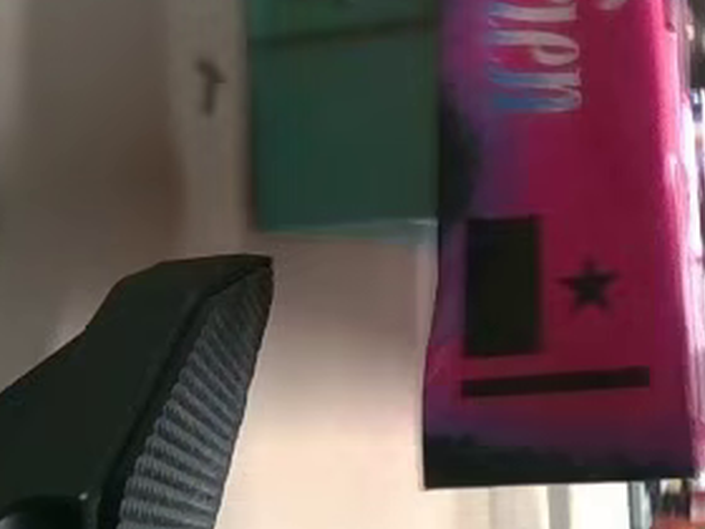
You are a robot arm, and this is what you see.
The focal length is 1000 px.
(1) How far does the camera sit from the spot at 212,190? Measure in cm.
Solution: 12.6 cm, roughly.
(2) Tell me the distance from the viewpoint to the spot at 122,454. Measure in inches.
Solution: Roughly 2.6 in from the viewpoint.
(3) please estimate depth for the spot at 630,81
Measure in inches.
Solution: I'd estimate 4.1 in.
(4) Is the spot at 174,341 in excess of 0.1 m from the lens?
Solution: no
